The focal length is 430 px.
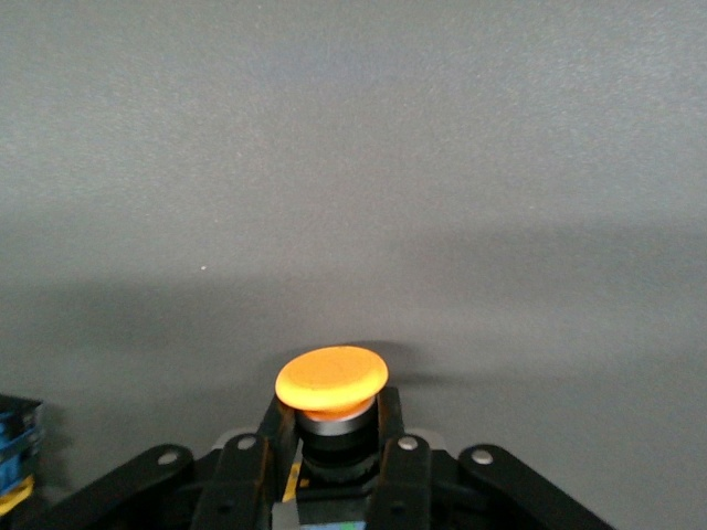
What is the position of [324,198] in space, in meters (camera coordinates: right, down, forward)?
(-0.013, -0.027, 0.167)

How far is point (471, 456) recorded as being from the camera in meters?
0.109

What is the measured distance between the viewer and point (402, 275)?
0.170 metres

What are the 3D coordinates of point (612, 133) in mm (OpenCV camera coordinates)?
(95, -50, 158)

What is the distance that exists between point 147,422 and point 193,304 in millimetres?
59

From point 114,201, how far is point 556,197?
17.4 cm

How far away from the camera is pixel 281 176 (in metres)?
0.166

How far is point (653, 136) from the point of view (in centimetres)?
15.8

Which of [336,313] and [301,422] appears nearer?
[301,422]

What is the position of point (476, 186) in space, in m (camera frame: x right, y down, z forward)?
(0.046, -0.031, 0.163)

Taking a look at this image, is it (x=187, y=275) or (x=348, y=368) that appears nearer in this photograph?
(x=348, y=368)

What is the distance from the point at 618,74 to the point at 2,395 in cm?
28.4

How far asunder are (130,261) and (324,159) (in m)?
0.090

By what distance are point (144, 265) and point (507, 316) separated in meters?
0.149

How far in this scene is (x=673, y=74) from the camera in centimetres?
15.4

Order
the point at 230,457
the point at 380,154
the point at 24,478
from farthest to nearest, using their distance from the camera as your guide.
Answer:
the point at 24,478 > the point at 380,154 > the point at 230,457

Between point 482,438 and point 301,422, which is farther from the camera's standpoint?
point 482,438

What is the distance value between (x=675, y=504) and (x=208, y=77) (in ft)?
0.853

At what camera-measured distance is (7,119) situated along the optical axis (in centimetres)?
16.7

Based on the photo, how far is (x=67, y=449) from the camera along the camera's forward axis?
190 millimetres

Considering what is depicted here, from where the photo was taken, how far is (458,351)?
175 mm

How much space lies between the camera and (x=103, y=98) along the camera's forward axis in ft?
0.538

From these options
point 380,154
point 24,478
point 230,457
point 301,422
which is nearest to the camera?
point 230,457
